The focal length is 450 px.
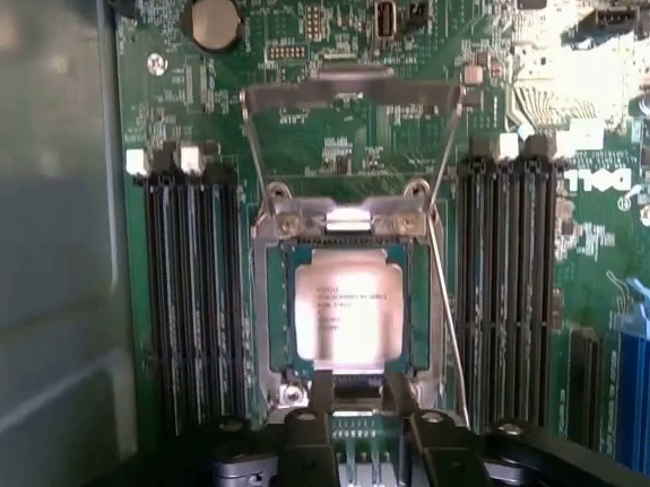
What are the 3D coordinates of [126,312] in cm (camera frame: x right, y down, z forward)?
(-8.3, 2.9, 18.2)

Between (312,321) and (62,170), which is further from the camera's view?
(312,321)

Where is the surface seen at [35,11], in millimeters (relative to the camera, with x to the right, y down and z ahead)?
(-87, -70, 134)

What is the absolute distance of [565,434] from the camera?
0.183m

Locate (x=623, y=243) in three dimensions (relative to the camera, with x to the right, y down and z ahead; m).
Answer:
(0.120, 0.000, 0.178)

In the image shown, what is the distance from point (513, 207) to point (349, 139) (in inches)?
2.72

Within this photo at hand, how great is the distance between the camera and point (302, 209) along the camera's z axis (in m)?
0.176

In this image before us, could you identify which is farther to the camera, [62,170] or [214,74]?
[214,74]

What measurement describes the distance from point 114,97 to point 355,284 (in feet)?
0.395

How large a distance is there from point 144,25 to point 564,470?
0.198 m

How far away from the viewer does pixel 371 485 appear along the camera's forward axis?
0.184 meters

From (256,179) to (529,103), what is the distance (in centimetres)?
11.1

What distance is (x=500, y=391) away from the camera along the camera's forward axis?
179mm

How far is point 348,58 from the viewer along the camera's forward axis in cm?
17.5

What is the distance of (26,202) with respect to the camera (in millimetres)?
127

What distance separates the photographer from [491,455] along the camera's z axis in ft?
0.314

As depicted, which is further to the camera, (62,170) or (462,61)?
(462,61)

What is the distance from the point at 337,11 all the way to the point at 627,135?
123 mm

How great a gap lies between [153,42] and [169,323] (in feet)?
0.370

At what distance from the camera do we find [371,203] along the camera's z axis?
175 mm

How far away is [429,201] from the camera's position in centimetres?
17.6
